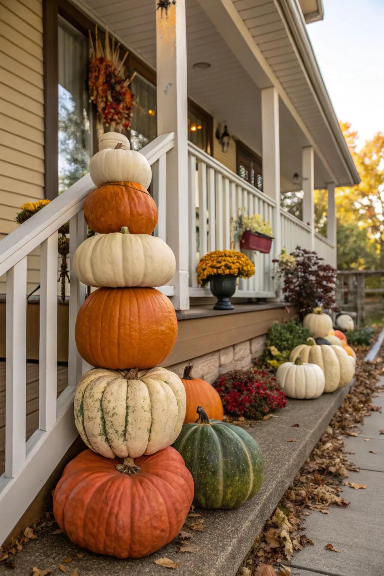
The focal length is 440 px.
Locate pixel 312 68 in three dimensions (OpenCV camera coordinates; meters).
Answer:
(1.43, -2.61, 5.26)

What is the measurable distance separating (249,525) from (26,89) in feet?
12.1

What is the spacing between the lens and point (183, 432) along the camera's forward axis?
211cm

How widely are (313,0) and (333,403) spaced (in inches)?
247

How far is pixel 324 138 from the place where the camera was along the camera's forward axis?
7391 millimetres

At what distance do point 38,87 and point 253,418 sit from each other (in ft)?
10.8

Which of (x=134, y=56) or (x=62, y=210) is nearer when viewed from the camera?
(x=62, y=210)

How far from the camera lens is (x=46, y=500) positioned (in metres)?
1.83

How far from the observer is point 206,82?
6.24 metres

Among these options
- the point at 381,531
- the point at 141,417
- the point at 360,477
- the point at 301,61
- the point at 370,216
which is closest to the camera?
the point at 141,417

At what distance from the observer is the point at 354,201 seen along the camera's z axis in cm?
2089

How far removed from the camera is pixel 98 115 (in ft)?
14.9

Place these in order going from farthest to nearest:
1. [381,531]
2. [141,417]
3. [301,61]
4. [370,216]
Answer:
[370,216] → [301,61] → [381,531] → [141,417]

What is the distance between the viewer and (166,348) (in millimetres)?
2037

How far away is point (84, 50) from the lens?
451 cm

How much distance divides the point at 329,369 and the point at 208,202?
6.15ft

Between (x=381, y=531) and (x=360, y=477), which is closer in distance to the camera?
(x=381, y=531)

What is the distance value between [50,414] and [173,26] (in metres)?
2.56

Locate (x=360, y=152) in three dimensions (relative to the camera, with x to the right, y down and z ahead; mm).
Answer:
(7122, -5728, 18734)

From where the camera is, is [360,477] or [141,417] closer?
[141,417]

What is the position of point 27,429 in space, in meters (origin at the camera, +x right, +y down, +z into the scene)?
(-0.79, 0.68, 2.12)

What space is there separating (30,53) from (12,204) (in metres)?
1.32

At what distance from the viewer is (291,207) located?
2338 centimetres
